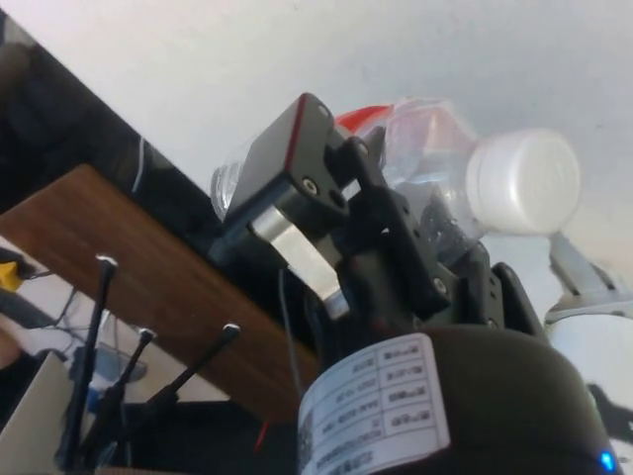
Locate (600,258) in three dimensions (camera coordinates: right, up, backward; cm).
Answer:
(29.8, -1.1, -64.1)

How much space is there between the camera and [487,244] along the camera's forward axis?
0.686 metres

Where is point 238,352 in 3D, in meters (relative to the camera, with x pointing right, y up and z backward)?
(-0.165, -0.217, -1.248)

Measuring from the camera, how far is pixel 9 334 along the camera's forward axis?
5.579 feet

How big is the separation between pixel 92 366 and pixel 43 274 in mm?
330

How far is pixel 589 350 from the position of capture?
26.23 inches

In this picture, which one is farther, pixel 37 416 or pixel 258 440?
pixel 258 440

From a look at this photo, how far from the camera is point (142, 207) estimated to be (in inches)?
37.08

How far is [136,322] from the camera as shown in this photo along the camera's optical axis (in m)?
1.287

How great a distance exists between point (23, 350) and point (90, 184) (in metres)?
1.077

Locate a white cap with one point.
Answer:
(522, 181)

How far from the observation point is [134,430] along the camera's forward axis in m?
1.063

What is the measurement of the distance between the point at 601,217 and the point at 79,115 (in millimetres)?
1748

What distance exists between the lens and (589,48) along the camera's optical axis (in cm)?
47.1

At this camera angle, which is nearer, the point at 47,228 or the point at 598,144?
the point at 598,144

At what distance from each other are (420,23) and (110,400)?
0.946m

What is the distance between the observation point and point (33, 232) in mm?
1104

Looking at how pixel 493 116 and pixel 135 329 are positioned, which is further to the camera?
pixel 135 329
